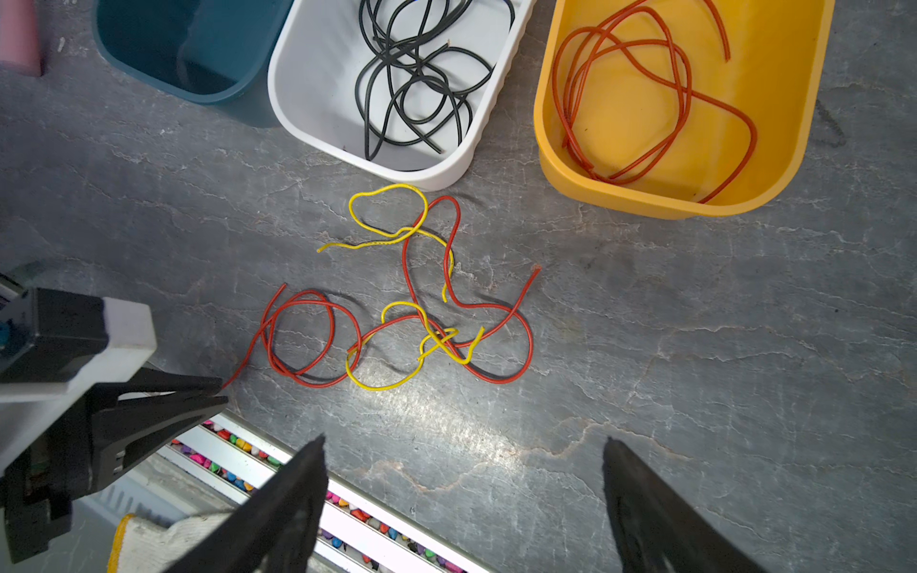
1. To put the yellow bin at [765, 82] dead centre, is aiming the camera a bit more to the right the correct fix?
yes
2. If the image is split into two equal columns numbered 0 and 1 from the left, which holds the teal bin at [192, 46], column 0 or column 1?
column 0
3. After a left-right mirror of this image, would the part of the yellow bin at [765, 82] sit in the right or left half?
left
